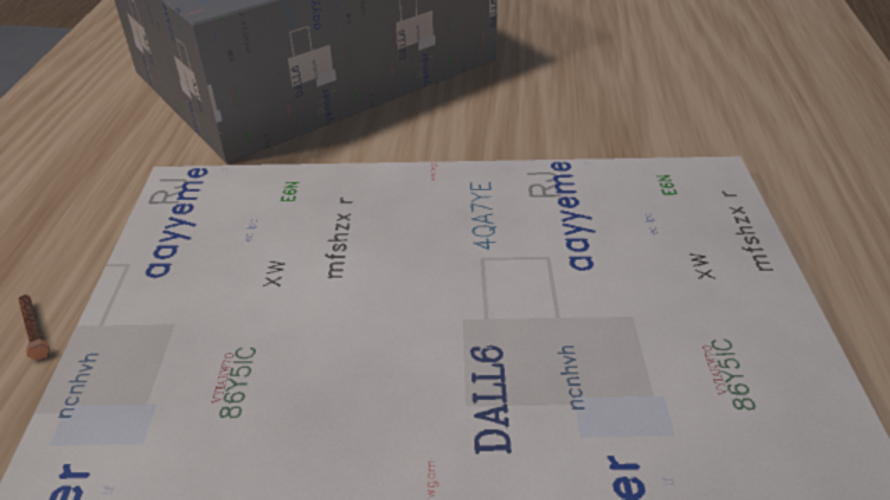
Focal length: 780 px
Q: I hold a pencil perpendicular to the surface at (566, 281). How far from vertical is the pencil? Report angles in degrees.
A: 0
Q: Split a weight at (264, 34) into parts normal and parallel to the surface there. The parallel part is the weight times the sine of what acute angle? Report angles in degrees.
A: 90
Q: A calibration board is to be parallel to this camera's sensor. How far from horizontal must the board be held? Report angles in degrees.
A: 49
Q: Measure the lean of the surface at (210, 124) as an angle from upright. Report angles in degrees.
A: 1
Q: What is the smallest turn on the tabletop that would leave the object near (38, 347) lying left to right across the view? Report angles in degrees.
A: 59
